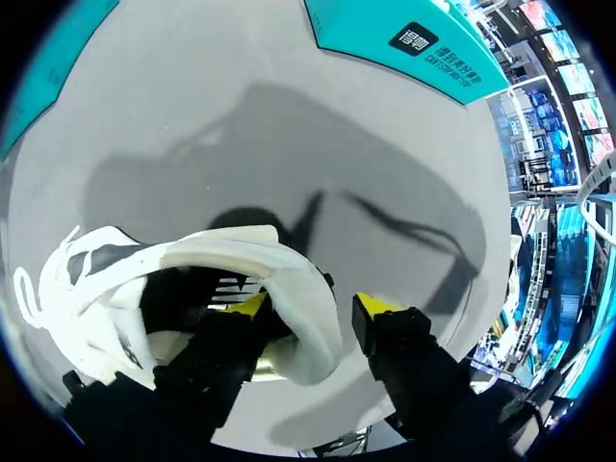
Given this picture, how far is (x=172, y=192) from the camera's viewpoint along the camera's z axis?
0.144 metres

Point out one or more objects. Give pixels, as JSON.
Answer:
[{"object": "white sneaker", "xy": [96, 299]}]

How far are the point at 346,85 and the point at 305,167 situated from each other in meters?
0.124

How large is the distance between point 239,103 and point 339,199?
136 mm

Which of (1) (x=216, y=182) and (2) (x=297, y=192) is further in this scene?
(2) (x=297, y=192)

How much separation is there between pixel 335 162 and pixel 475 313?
1.497ft

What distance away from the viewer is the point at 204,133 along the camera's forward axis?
15.2cm

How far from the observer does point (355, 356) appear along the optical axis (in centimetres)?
20.5

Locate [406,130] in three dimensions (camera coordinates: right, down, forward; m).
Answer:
(0.126, -0.122, 0.233)

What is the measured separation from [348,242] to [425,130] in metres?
0.211

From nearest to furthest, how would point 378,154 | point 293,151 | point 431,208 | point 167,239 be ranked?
point 167,239 < point 293,151 < point 378,154 < point 431,208

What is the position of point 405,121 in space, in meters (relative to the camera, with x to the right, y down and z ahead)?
(0.127, -0.136, 0.233)

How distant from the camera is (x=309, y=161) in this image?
186mm

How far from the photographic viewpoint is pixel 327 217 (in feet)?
0.630

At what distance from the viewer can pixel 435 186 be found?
0.250 m

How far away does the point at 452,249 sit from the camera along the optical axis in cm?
26.7

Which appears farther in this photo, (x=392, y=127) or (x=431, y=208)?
(x=431, y=208)

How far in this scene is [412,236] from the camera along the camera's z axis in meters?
0.231
